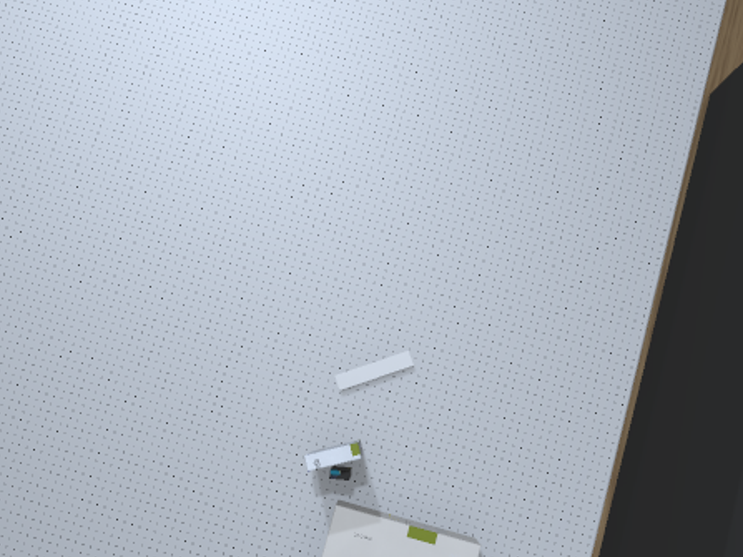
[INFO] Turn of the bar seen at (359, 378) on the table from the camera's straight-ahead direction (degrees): 74
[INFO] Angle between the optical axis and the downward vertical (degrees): 11
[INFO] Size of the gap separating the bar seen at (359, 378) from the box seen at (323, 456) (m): 0.055
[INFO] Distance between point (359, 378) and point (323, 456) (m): 0.118
